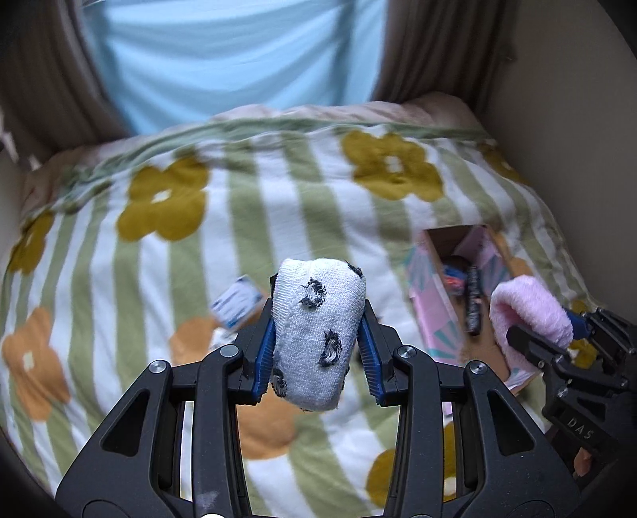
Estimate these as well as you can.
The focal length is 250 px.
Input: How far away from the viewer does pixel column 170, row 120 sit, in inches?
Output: 30.7 inches
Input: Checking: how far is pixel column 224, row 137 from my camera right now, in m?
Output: 0.570 metres
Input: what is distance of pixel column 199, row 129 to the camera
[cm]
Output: 58.0 centimetres
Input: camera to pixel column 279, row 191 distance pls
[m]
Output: 0.485 metres
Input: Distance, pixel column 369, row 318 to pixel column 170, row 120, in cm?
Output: 107.6 centimetres
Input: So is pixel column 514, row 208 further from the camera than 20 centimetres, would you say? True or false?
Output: true
